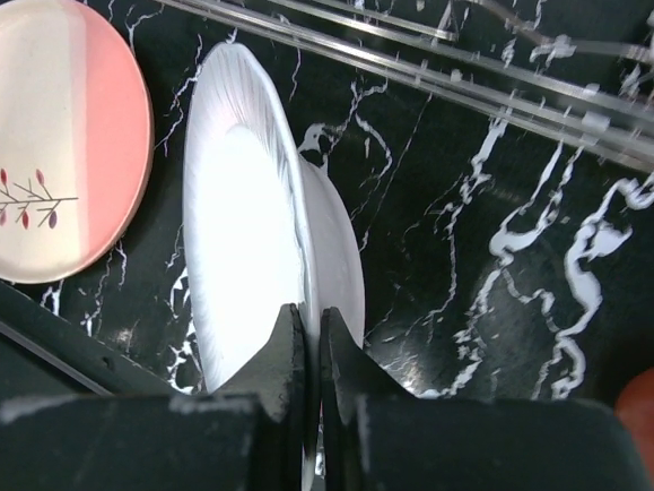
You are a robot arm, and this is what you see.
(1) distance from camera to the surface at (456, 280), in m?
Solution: 0.257m
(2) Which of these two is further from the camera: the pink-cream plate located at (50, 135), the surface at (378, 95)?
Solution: the pink-cream plate located at (50, 135)
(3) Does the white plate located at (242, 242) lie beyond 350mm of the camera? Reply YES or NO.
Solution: NO
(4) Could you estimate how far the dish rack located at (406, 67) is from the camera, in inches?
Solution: 10.5in
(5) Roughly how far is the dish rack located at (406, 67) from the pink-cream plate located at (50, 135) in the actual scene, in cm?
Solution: 26.1cm
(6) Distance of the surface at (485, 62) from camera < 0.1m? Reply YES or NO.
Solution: NO
